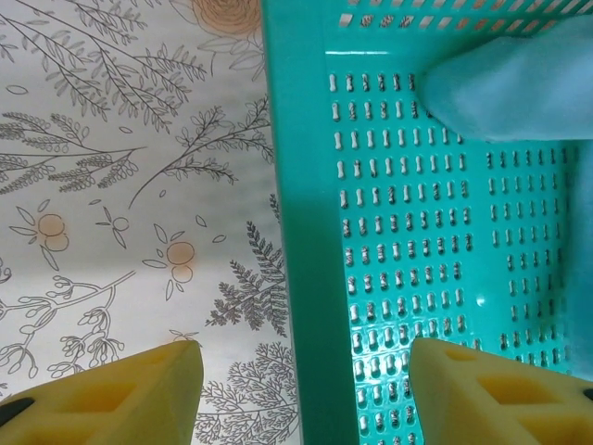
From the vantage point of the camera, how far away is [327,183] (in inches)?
3.19

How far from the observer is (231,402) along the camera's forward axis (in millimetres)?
180

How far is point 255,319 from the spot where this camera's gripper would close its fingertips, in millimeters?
93

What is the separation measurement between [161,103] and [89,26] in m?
0.046

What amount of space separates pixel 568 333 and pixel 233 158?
22.0cm

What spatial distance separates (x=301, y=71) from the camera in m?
0.080

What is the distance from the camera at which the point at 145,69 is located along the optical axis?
0.557 ft

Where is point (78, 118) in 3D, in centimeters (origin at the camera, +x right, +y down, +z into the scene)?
(-10.2, -4.8, 16.4)

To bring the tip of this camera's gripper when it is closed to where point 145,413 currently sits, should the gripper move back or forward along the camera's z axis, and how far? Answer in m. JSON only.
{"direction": "back", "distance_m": 0.031}

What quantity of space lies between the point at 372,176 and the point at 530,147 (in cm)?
10.0

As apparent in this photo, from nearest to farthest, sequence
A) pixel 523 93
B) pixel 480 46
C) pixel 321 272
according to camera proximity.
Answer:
pixel 321 272 < pixel 523 93 < pixel 480 46

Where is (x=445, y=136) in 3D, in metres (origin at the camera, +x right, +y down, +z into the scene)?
(0.082, -0.048, 0.202)

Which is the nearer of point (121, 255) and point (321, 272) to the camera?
point (321, 272)

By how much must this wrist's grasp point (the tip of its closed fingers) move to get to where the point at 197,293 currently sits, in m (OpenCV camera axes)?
(-0.052, 0.000, 0.082)

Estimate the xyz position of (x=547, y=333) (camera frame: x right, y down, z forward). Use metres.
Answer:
(0.148, 0.066, 0.214)

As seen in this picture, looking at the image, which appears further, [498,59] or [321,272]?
[498,59]

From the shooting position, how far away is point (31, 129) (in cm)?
16.0

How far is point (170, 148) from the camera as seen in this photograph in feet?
0.567

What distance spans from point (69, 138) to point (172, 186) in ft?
0.165

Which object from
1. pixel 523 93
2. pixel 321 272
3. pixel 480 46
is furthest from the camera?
pixel 480 46

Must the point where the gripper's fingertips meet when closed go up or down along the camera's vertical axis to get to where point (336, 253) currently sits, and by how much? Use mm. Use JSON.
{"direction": "up", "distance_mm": 27}

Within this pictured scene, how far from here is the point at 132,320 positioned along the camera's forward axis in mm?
170

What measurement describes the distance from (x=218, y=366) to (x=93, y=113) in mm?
134

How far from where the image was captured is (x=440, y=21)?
166mm

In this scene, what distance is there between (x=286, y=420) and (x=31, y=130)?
185mm

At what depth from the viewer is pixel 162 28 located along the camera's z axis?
171mm
